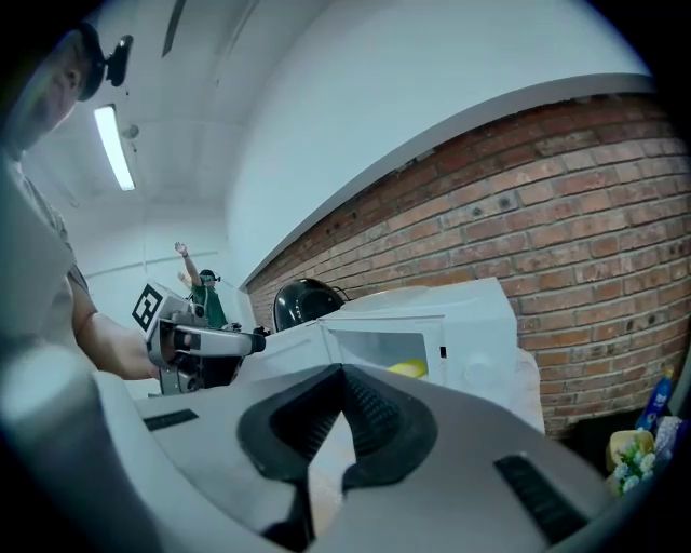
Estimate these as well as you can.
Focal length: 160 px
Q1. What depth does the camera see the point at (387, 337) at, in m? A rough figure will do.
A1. 0.60 m

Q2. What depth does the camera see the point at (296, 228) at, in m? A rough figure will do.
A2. 0.79 m

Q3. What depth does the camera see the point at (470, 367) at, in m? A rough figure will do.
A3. 0.18 m

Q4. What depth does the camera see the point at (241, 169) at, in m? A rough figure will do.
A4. 1.34 m

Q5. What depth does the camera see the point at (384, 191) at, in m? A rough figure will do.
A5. 0.57 m

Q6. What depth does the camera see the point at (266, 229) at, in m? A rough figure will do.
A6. 1.04 m

